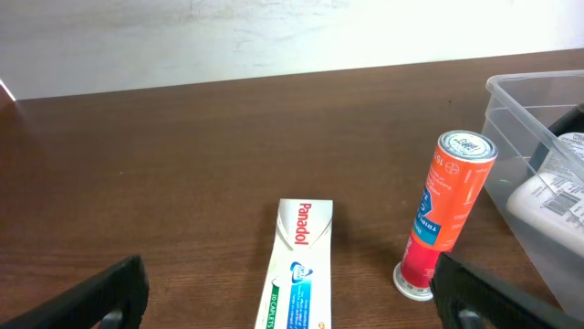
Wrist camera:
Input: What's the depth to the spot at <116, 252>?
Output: around 11.2 inches
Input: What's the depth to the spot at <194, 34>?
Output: around 21.2 inches
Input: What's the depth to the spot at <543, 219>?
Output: around 9.1 inches
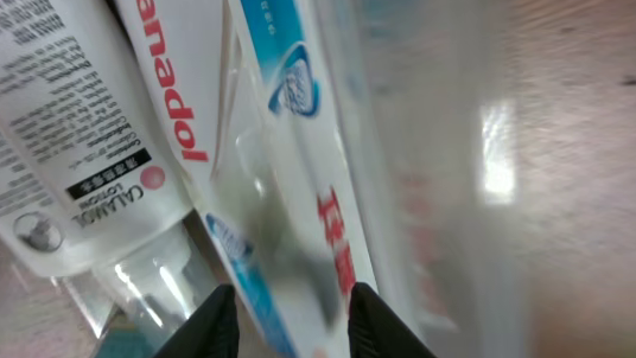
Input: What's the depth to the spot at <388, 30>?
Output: around 5.2 inches
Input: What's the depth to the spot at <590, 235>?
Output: around 7.0 inches
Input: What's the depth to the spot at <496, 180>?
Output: around 6.3 inches
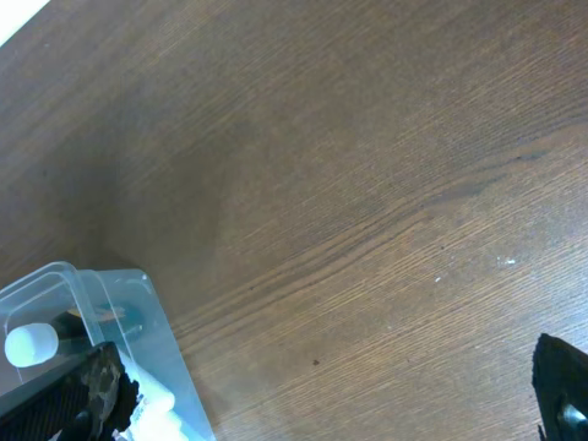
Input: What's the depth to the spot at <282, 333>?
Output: around 14.2 inches
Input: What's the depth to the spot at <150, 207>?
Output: around 16.0 inches
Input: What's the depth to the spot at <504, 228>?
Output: around 12.0 inches
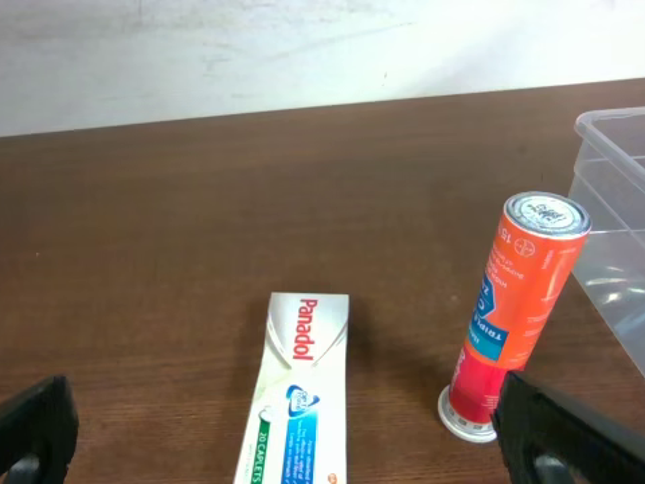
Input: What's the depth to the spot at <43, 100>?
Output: around 21.5 inches
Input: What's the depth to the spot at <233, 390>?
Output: around 10.2 inches
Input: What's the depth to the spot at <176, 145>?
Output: around 20.5 inches
